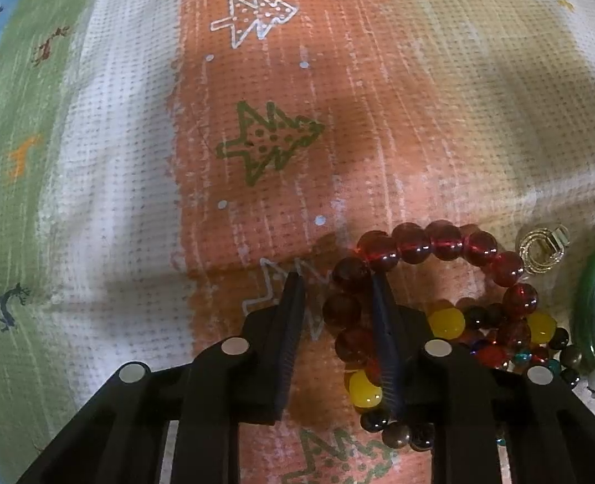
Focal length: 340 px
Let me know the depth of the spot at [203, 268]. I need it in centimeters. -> Around 11.9 cm.
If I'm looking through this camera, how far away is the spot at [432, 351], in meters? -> Around 0.073 m.
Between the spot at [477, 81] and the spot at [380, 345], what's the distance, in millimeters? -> Around 118 mm.
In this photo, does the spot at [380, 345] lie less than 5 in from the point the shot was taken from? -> Yep.
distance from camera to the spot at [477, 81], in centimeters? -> Around 12.2 cm.
